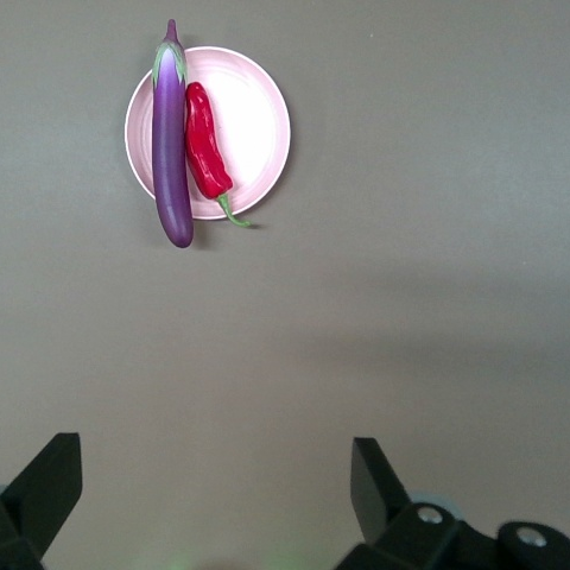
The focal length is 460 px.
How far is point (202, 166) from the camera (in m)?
0.535
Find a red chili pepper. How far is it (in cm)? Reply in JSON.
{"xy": [207, 163], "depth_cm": 53.4}
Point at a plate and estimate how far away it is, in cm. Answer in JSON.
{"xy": [251, 118], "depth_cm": 55.7}
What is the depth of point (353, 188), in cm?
57.1
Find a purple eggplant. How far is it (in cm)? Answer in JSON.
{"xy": [169, 70], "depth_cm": 49.7}
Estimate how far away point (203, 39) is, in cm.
55.1
